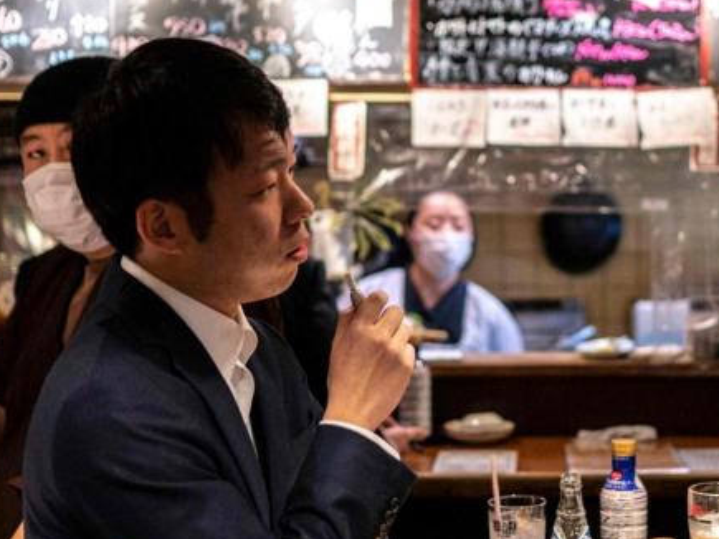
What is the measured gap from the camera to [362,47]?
5666 mm

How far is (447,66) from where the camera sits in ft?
18.6

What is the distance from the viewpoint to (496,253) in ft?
26.1

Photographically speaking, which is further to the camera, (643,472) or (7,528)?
(643,472)

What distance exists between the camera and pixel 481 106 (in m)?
5.65

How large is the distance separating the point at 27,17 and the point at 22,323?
2524 millimetres

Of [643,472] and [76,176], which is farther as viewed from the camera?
[643,472]

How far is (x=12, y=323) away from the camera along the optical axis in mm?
3530

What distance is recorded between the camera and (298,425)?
231 centimetres

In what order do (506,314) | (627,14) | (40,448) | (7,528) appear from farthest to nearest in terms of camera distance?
1. (506,314)
2. (627,14)
3. (7,528)
4. (40,448)

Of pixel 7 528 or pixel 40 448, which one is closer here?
pixel 40 448

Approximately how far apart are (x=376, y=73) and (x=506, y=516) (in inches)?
116

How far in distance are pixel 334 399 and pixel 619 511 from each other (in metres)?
1.13

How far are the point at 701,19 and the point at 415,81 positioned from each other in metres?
1.13

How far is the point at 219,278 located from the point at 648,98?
3.76 metres

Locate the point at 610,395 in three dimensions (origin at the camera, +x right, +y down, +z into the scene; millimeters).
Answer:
(944, 476, 5403)

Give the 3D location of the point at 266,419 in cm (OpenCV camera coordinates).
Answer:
(-14, 22, 220)

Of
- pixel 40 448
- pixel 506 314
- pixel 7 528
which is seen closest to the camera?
pixel 40 448

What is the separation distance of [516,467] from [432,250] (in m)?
1.80

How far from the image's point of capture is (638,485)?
2968 millimetres

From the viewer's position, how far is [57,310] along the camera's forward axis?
10.7 feet

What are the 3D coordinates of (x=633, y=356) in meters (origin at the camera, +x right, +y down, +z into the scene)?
(1.04, 0.33, 5.44)

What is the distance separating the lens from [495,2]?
5605 millimetres
